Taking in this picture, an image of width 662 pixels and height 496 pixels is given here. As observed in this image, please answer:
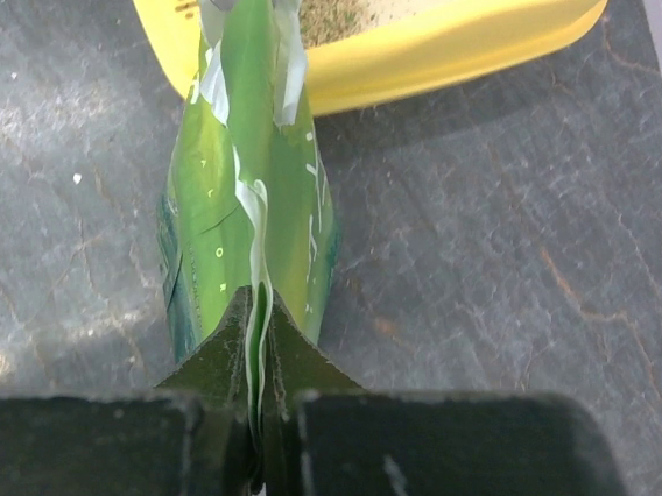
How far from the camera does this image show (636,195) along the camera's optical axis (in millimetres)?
521

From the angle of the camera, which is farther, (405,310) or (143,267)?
(405,310)

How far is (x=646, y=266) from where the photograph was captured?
1.722 feet

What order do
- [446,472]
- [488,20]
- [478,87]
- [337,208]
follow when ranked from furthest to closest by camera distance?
[478,87] → [337,208] → [488,20] → [446,472]

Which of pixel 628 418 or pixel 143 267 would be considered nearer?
pixel 143 267

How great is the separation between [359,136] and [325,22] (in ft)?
0.335

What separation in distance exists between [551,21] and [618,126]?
0.192 meters

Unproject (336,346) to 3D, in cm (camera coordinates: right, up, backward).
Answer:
(0.3, -8.7, -44.9)

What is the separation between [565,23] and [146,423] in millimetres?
437

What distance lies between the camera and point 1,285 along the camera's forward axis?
14.91 inches

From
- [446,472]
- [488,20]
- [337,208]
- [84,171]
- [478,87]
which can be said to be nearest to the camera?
[446,472]

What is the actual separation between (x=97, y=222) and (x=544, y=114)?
1.373 feet

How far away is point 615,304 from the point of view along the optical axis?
518mm

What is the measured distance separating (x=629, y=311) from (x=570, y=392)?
0.098 metres

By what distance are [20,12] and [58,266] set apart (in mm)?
213

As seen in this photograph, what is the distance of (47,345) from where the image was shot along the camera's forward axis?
38.8 centimetres

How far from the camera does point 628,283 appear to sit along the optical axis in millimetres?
521

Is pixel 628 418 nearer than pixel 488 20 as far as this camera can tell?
No

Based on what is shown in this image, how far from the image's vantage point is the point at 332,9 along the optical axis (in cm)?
43.5

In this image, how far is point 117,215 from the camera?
40.1cm

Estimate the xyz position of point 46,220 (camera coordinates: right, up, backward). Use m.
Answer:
(-0.235, 0.023, -0.387)

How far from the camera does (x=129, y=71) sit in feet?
1.318

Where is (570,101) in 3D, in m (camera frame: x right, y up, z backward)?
(0.223, 0.139, -0.503)
